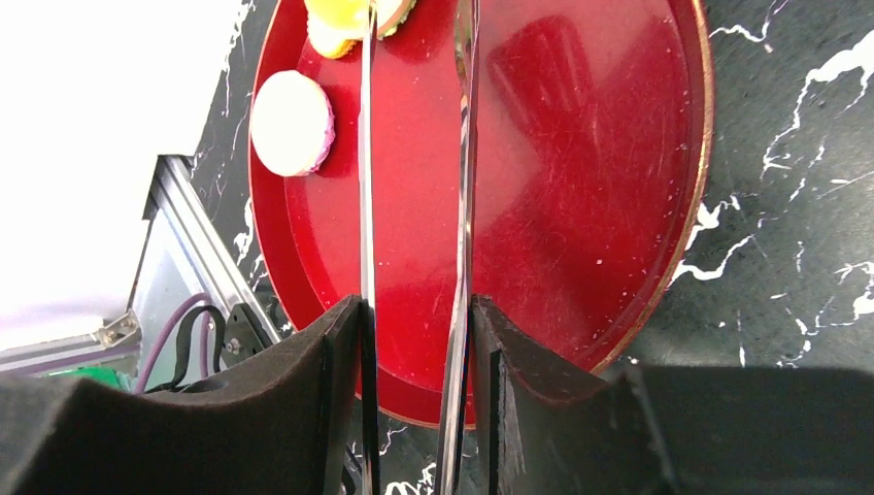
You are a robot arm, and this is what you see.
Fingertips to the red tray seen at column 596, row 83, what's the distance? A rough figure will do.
My estimate: 129 millimetres.
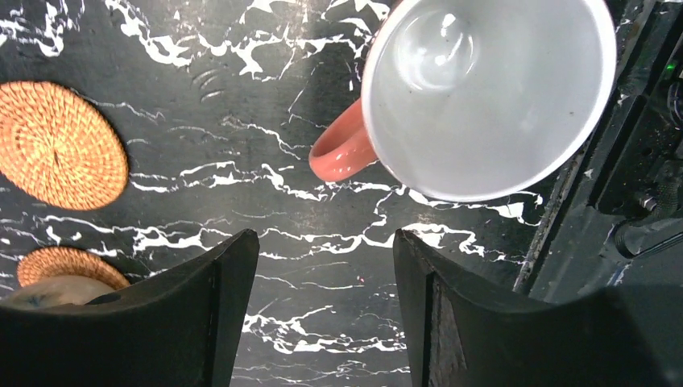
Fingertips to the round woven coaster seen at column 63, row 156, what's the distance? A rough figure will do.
My estimate: 222 millimetres.
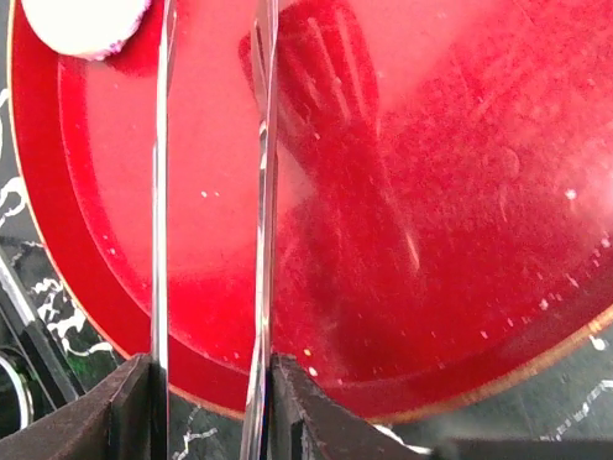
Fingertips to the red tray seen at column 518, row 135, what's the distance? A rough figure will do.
My estimate: 121 millimetres.
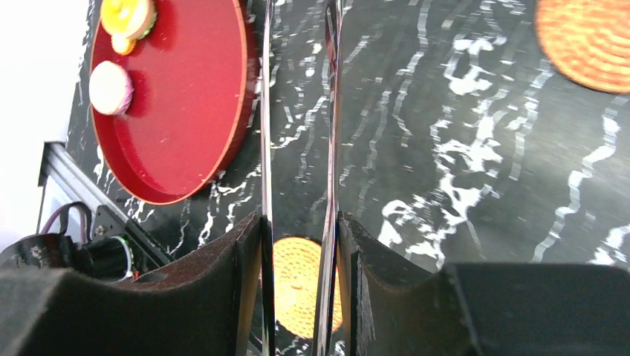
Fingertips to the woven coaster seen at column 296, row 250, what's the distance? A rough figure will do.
My estimate: 171 millimetres.
